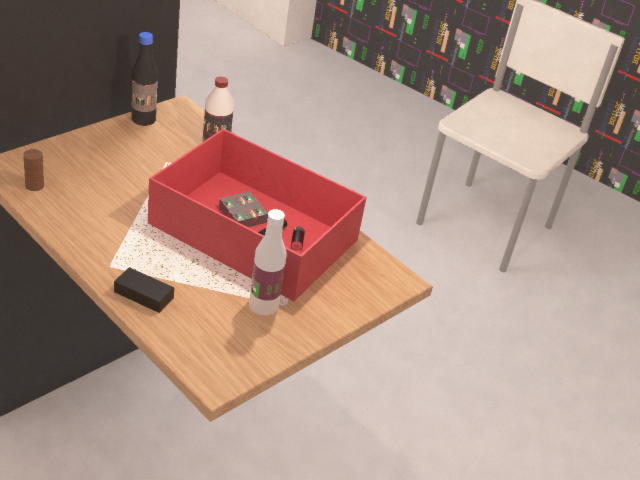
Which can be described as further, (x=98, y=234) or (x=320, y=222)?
(x=320, y=222)

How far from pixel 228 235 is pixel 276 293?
0.559 feet

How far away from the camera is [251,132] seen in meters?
4.129

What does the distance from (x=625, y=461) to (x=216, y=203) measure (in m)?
1.631

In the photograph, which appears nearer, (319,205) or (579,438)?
(319,205)

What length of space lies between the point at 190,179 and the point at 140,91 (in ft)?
0.997

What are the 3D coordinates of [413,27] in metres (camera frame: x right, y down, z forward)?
(0.430, -0.978, 4.450)

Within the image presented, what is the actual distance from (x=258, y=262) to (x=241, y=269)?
0.161 meters

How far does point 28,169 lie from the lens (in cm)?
208.2

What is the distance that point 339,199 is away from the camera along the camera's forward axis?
6.907ft

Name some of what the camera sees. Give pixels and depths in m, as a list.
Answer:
- cylinder (33, 169): 2.081 m
- box (144, 289): 1.882 m

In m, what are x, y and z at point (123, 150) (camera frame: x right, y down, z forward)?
(-0.463, -0.211, 2.281)

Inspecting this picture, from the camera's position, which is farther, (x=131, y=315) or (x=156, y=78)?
(x=156, y=78)

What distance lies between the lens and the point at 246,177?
2.224m

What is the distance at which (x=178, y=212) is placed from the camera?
201.4cm

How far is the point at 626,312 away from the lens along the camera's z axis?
3.550 meters

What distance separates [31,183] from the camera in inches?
82.83

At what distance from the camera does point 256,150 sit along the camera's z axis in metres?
2.166
